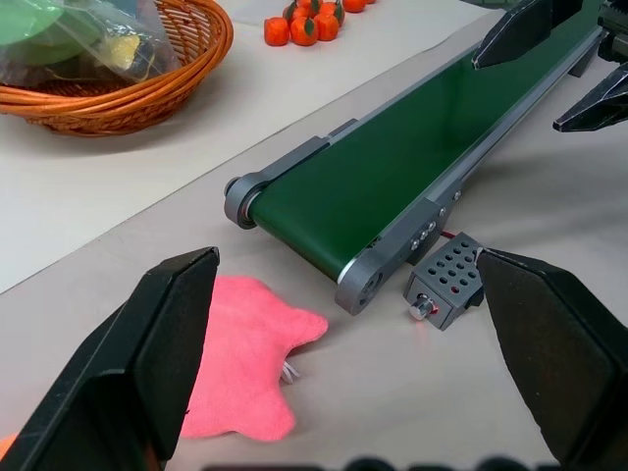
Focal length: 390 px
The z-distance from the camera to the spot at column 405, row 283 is 11 inches.
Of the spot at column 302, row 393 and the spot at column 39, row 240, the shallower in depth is the spot at column 302, row 393.
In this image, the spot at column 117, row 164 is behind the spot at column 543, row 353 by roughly 11 inches.
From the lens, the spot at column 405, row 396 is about 9 inches away.
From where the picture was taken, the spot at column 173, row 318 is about 3 inches away.
